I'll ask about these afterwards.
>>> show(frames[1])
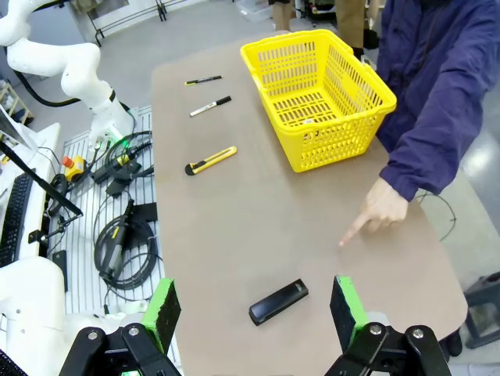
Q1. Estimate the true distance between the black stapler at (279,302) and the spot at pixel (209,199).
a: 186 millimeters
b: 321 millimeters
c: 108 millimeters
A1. b: 321 millimeters

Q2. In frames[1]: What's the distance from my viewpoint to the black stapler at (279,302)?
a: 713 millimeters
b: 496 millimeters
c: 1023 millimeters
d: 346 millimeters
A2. b: 496 millimeters

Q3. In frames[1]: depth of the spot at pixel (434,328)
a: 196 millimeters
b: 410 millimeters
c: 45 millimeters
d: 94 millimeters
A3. b: 410 millimeters

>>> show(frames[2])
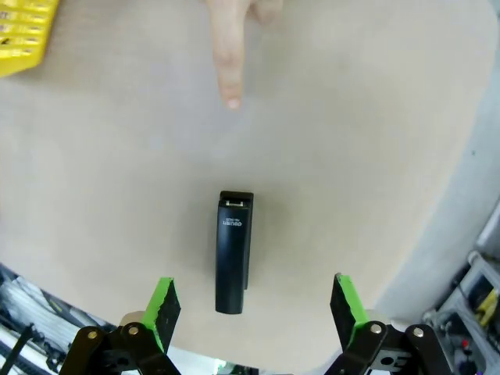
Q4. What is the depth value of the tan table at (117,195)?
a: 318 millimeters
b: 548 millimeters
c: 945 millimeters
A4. a: 318 millimeters

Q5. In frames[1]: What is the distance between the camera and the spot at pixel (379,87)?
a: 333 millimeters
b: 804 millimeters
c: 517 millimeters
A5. c: 517 millimeters

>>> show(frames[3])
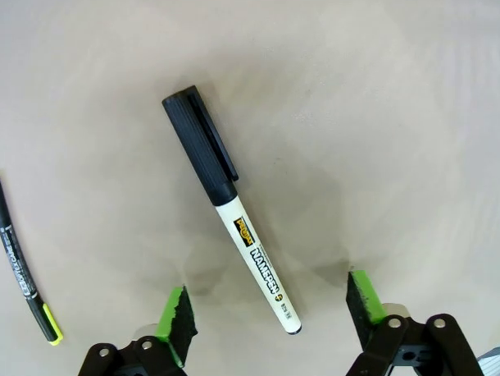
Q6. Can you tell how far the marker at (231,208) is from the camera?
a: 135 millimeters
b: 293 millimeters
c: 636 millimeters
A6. a: 135 millimeters

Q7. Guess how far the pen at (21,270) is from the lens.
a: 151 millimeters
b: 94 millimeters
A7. a: 151 millimeters

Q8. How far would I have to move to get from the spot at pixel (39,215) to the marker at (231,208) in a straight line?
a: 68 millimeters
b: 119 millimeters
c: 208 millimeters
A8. b: 119 millimeters

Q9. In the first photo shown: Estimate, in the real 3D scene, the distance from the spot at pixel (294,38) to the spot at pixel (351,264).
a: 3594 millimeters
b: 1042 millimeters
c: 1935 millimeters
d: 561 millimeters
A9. d: 561 millimeters

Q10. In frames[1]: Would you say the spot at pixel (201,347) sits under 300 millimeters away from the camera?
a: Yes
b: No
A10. b: No

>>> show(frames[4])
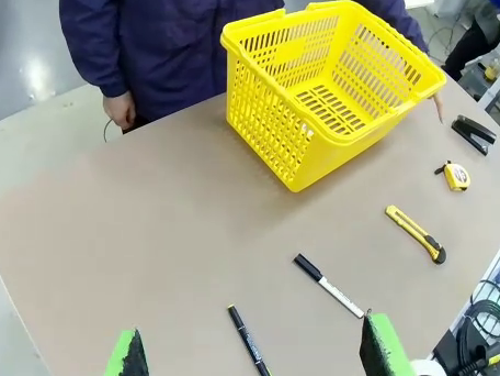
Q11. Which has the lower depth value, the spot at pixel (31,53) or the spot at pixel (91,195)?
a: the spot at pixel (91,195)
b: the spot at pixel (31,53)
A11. a: the spot at pixel (91,195)

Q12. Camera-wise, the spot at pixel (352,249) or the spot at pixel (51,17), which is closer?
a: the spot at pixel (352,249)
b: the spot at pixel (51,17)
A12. a: the spot at pixel (352,249)

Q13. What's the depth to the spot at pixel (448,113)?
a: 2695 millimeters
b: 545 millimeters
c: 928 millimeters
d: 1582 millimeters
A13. c: 928 millimeters

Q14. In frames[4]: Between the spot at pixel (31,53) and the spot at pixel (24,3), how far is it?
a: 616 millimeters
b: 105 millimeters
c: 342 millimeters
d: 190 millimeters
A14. a: 616 millimeters

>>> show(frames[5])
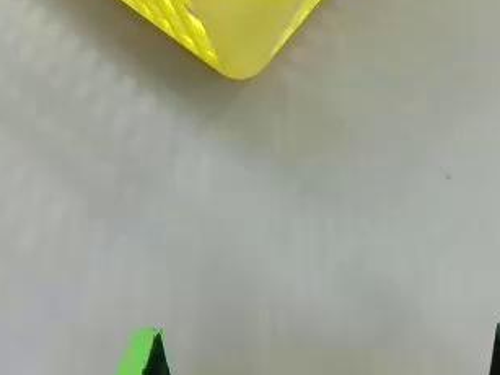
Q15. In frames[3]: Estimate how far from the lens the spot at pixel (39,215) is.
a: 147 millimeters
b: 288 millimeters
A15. a: 147 millimeters

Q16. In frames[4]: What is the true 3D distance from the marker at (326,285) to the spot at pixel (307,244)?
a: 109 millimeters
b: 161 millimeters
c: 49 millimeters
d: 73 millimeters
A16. d: 73 millimeters

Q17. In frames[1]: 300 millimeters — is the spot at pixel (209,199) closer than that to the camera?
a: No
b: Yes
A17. a: No

